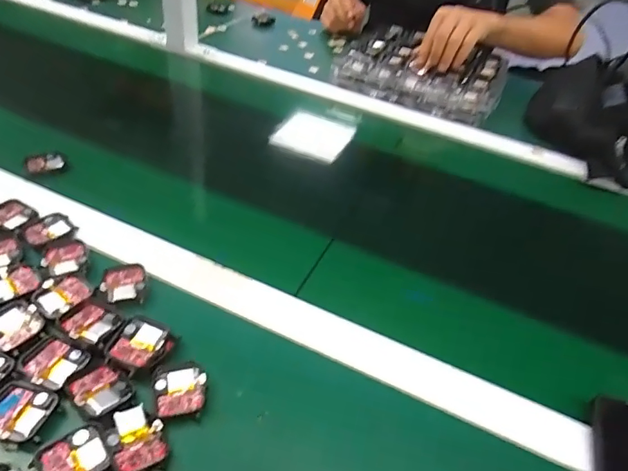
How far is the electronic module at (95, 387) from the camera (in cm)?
34.9
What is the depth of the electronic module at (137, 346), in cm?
37.1
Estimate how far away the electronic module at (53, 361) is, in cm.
35.9
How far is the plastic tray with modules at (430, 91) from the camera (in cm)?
85.0
